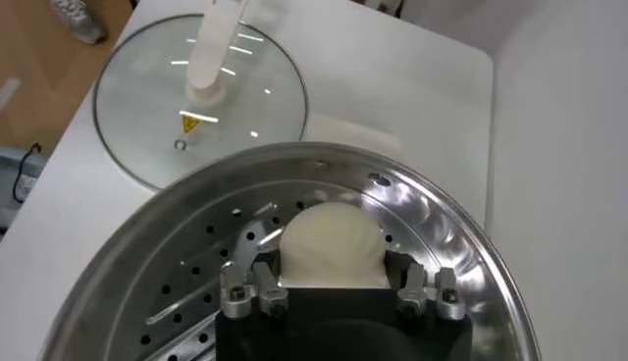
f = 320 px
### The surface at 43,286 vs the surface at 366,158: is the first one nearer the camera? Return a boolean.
false

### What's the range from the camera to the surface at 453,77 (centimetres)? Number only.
55.8

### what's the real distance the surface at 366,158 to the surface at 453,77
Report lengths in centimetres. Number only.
42.3

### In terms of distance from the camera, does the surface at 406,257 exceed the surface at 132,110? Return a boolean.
false

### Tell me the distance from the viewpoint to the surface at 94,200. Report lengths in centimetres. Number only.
39.3

